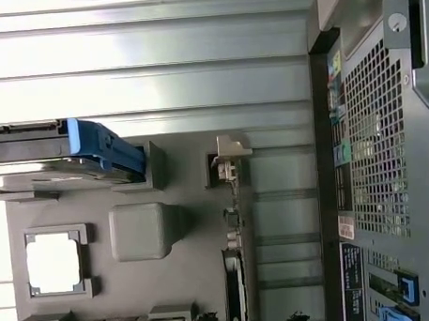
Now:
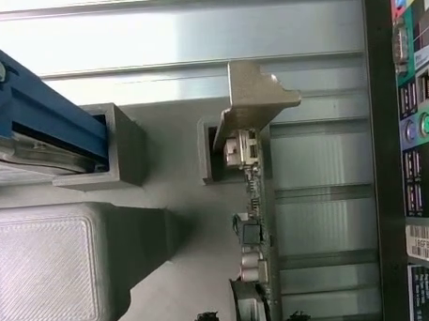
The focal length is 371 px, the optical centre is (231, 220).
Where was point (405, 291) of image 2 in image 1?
[338, 260]
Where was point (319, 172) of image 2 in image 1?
[282, 180]
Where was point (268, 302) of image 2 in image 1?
[242, 259]
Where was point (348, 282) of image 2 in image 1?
[301, 254]
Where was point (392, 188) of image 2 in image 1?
[329, 191]
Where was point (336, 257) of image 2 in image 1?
[294, 238]
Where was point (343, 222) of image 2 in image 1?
[298, 214]
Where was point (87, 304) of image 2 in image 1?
[157, 245]
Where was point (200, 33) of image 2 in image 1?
[202, 86]
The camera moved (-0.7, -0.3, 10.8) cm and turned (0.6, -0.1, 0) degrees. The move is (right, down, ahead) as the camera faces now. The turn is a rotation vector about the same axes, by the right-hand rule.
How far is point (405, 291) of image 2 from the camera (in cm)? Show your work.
Match in image 1: (338, 260)
Lens distortion: small
Corrected for the turn = (338, 260) rotated by (-0.6, 0.1, 0) degrees = (339, 264)
Parallax in x = 339 - 405 = -66 px
Pixels from centre = 339 - 231 = 108 px
Depth = (focal length × move right - pixels from centre × move ahead) / parallax = (371 × (-0.7) - 108 × 10.8) / (-66) = (-259.7 - 1166.4) / (-66) = -1426.1 / (-66) = 21.6 cm
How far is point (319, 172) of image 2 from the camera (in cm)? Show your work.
Match in image 1: (282, 180)
Lens distortion: small
Corrected for the turn = (282, 180) rotated by (-0.6, 0.1, 0) degrees = (283, 184)
Parallax in x = 283 - 319 = -36 px
Pixels from centre = 283 - 231 = 52 px
Depth = (focal length × move right - pixels from centre × move ahead) / parallax = (371 × (-0.7) - 52 × 10.8) / (-36) = (-259.7 - 561.6) / (-36) = -821.3 / (-36) = 22.8 cm
